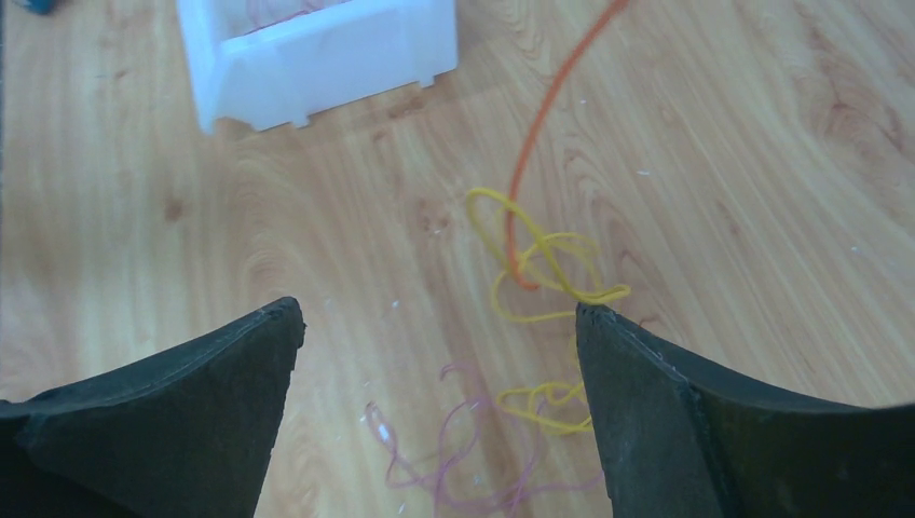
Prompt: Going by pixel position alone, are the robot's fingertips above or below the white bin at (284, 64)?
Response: Below.

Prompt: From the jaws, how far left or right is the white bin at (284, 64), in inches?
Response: Left 3.5 inches.

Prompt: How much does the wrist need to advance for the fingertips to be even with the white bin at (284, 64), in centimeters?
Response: 16.6 centimeters.

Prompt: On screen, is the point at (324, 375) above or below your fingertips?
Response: Below.

